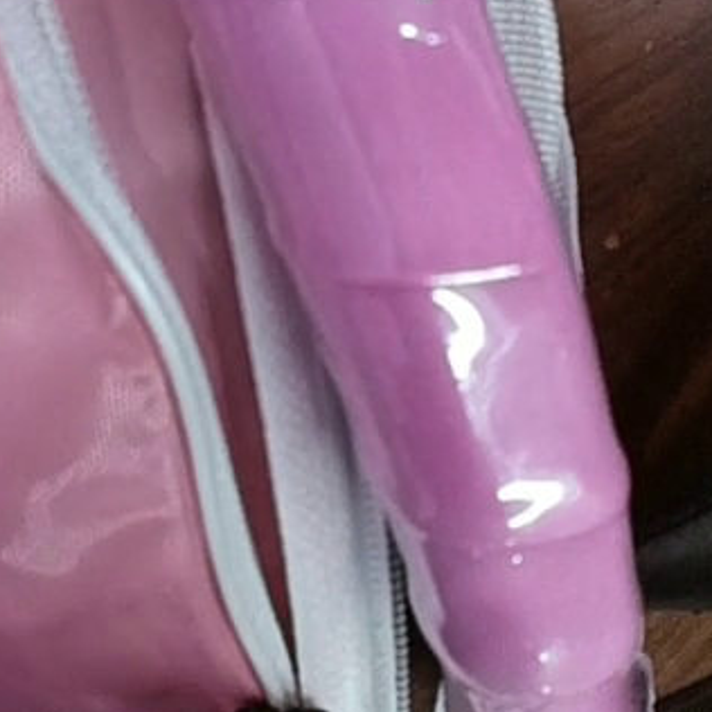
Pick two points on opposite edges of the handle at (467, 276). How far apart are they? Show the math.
Real size ~ 2.4 cm
Edge pixels: (314, 329), (562, 245)
Size in the image = sqrt((562 - 314)**2 + (329 - 245)**2) = 262 px
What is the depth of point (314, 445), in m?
0.084
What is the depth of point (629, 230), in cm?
10.2
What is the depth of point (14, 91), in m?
0.069
